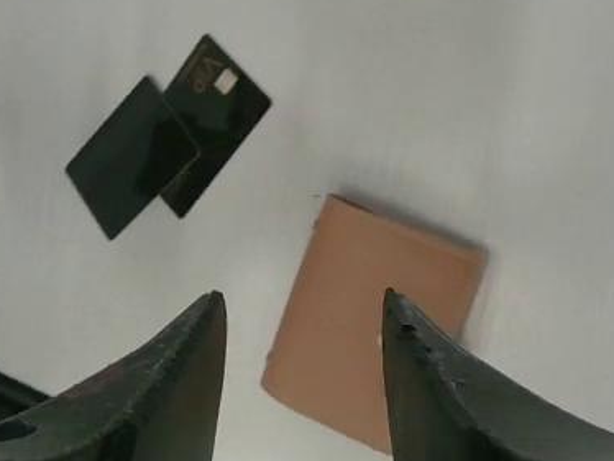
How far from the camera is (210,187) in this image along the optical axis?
338 mm

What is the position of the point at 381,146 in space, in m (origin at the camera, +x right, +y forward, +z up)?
(0.034, 0.294, 0.038)

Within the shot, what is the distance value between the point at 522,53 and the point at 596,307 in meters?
0.109

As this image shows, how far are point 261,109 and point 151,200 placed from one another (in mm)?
86

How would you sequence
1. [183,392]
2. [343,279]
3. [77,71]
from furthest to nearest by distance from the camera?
[77,71]
[343,279]
[183,392]

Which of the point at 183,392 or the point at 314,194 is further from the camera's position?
the point at 314,194

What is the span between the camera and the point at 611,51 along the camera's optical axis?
0.247m

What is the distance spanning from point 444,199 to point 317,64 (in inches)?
3.42

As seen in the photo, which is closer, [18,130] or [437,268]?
[437,268]

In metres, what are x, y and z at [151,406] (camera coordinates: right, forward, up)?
(-0.020, 0.084, -0.023)

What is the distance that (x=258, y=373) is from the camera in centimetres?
34.1

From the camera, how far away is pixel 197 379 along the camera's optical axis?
111 mm

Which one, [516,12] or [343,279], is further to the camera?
[343,279]

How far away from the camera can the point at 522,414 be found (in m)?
0.081

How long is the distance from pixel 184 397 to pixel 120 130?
0.934ft

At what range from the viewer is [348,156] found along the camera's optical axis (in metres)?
0.301

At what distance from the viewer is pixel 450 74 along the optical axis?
0.275 metres

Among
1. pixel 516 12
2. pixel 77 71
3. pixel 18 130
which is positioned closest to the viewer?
pixel 516 12

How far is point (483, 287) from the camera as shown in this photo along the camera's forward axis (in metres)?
0.282

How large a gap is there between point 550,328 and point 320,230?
0.363 ft

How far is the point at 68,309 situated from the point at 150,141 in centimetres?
12.3

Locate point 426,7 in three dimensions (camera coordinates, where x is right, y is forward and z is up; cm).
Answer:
(5.2, 27.5, 9.7)

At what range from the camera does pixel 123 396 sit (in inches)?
3.41
